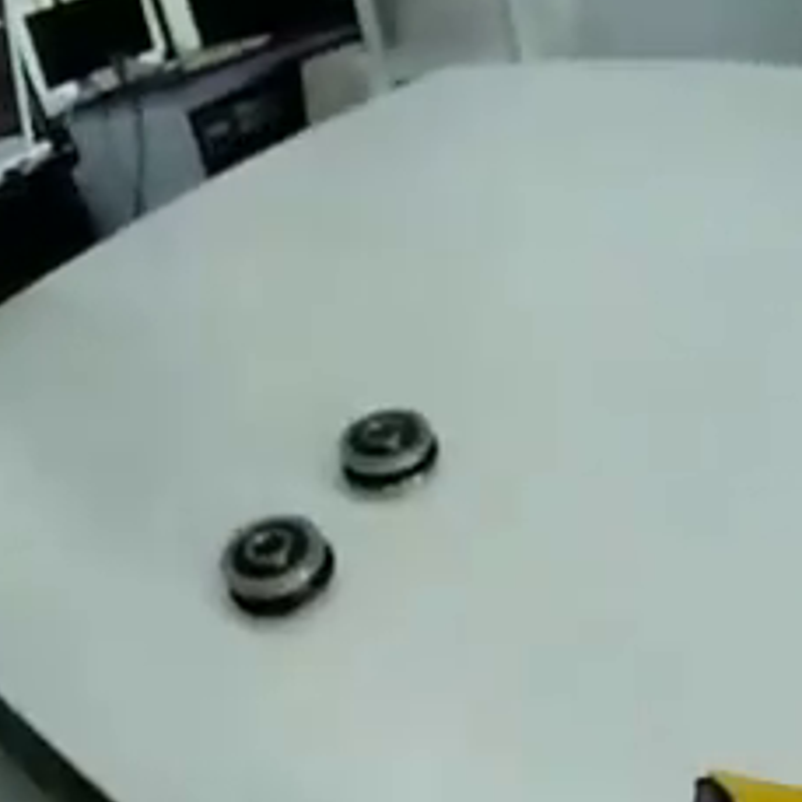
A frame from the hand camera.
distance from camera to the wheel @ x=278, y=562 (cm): 27.5
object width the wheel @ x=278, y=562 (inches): 1.7
